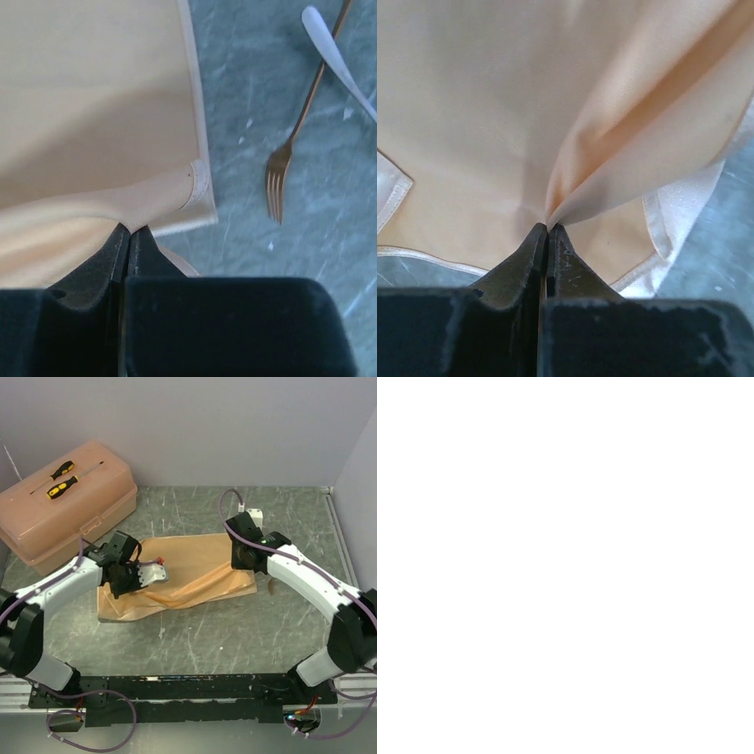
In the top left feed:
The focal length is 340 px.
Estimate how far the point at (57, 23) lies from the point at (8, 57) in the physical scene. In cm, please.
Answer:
Approximately 4.4 centimetres.
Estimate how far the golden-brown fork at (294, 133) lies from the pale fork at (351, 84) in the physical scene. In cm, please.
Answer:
Approximately 5.4 centimetres.
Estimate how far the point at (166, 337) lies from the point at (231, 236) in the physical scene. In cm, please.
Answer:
Approximately 26.3 centimetres.
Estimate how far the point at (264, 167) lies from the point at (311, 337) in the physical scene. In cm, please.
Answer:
Approximately 25.7 centimetres.
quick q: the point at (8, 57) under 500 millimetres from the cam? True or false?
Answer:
True.
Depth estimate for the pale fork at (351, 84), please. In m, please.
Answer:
Approximately 0.268 metres.
